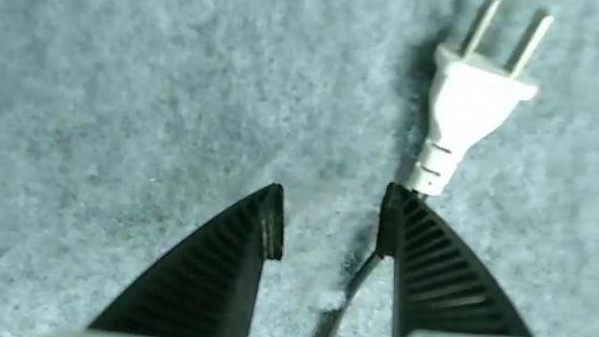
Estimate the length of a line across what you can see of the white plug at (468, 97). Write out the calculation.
Actual size ≈ 2.0 cm
Edges: (431, 89), (514, 107)
Size in pixels = √((514 − 431)² + (107 − 89)²) = 85 px
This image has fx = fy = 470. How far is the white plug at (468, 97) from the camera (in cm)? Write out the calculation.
Depth = focal length × actual size ÷ size in pixels = 470 × 2.0 ÷ 85 = 11.1 cm
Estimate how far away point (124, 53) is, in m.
0.12
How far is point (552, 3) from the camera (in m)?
0.11
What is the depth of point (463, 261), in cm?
9.6
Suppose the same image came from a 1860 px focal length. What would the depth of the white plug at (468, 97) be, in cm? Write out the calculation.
Depth = focal length × actual size ÷ size in pixels = 1860 × 2.0 ÷ 85 = 43.8 cm
